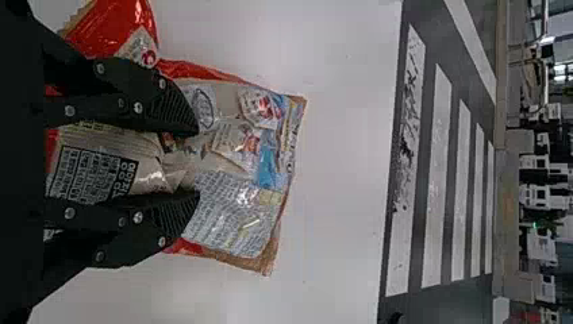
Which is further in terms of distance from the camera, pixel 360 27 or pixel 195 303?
pixel 360 27

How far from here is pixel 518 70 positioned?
6.282 meters

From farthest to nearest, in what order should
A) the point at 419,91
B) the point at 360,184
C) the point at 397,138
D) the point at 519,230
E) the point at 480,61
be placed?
the point at 519,230, the point at 480,61, the point at 419,91, the point at 397,138, the point at 360,184

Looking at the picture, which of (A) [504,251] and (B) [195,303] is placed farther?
(A) [504,251]

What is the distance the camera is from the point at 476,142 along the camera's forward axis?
4280mm

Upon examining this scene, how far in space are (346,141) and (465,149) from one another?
4085mm

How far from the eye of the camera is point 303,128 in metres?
0.349

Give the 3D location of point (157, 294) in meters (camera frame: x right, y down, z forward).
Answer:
(-0.102, 0.103, 0.223)

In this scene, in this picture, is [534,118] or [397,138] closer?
[397,138]

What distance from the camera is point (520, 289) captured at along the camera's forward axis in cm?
489.8

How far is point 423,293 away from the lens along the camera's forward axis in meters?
2.670

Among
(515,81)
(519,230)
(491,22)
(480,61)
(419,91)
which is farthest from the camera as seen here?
(519,230)

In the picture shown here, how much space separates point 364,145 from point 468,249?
14.031 feet

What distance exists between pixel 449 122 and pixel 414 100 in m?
1.045

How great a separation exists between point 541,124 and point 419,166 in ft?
20.980

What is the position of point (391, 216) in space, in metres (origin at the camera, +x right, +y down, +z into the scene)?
(0.756, 0.423, 2.212)

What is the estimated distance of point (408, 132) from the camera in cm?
246.4

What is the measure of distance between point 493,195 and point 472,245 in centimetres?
168.7

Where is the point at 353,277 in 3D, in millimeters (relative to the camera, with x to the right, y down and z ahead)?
(89, 167, 418)

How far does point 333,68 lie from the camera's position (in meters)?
0.397

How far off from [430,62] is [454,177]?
4.609 feet

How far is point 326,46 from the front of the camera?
15.21 inches

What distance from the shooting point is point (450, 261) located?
10.840ft
